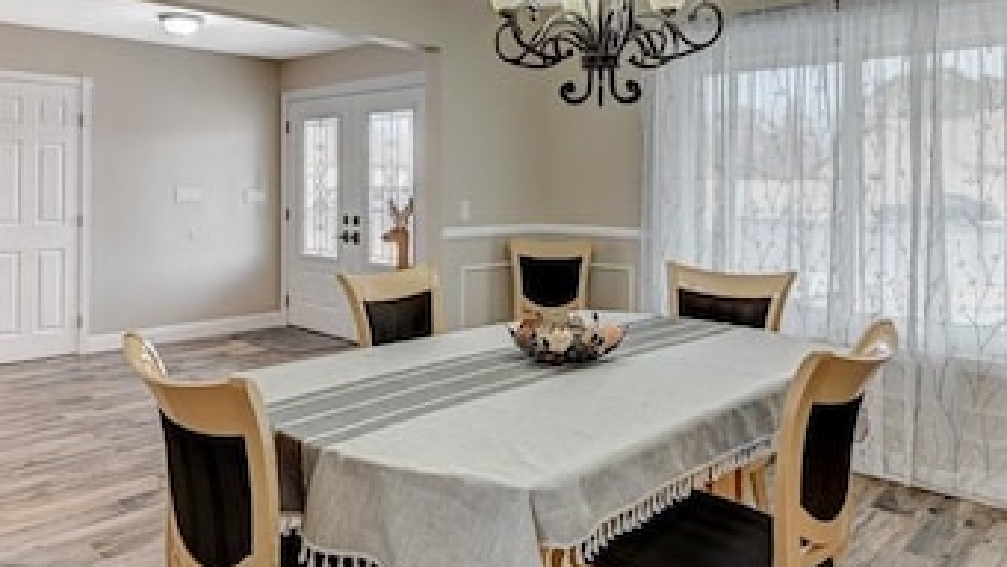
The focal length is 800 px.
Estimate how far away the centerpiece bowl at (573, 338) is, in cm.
243.6
